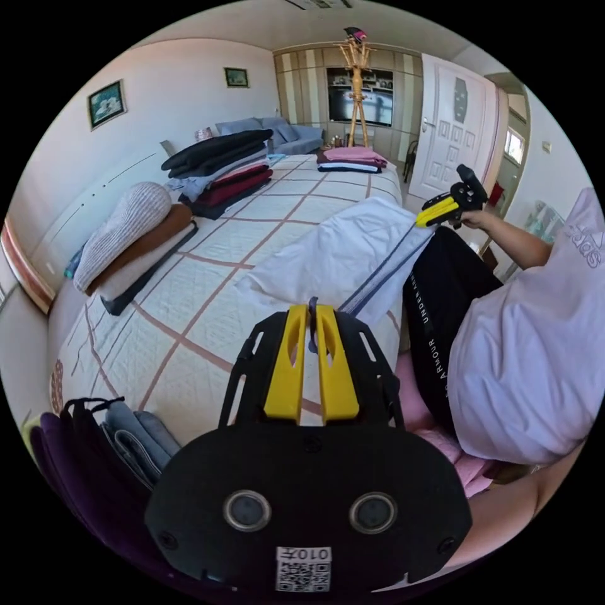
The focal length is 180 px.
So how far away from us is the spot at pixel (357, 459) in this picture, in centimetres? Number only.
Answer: 4
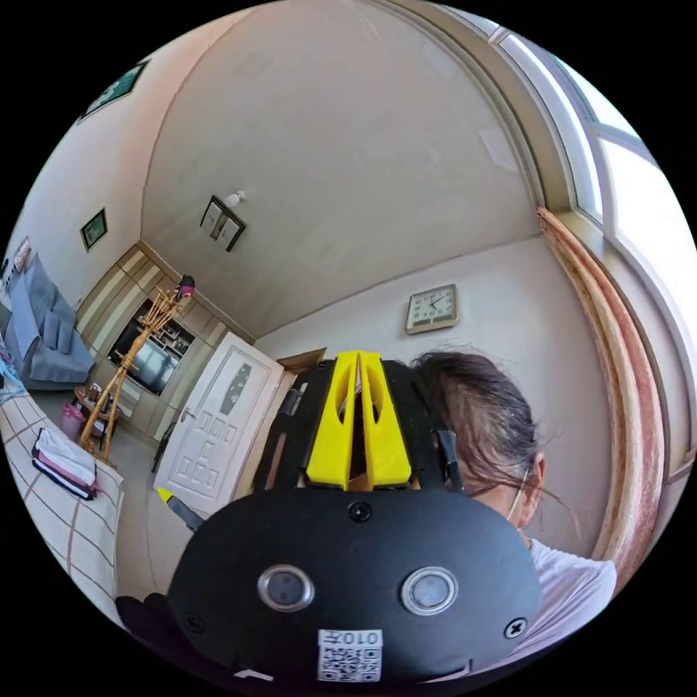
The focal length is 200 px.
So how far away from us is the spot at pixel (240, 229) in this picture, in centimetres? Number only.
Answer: 175
